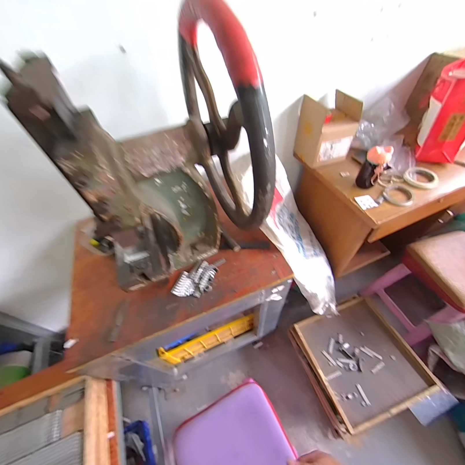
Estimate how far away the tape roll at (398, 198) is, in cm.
74.0
